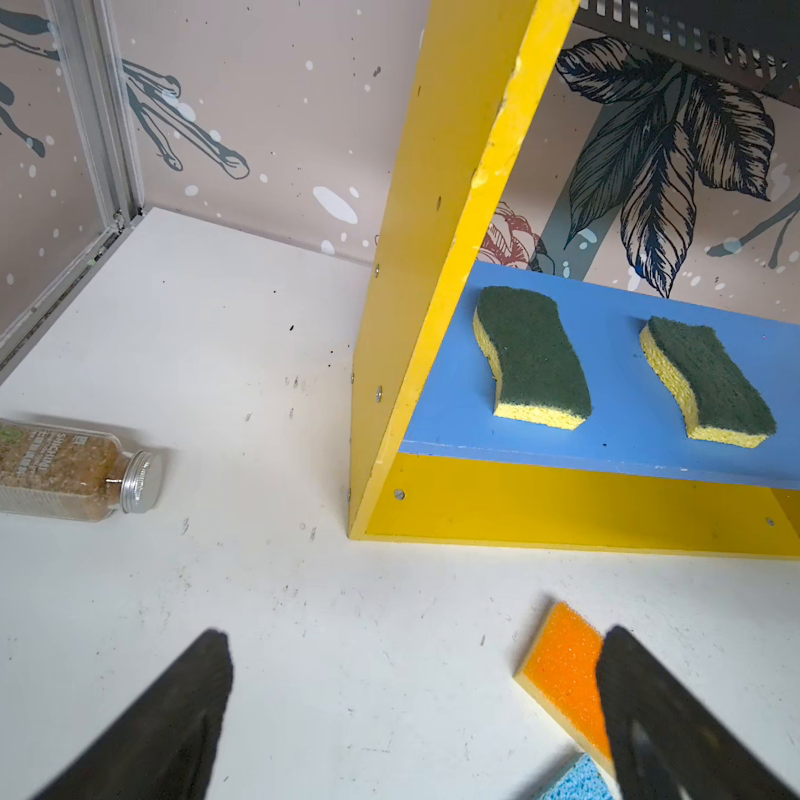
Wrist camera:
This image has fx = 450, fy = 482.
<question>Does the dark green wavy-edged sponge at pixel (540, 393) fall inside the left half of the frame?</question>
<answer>no</answer>
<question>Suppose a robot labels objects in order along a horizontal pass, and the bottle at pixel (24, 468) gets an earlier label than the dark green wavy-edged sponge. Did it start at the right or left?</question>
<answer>left</answer>
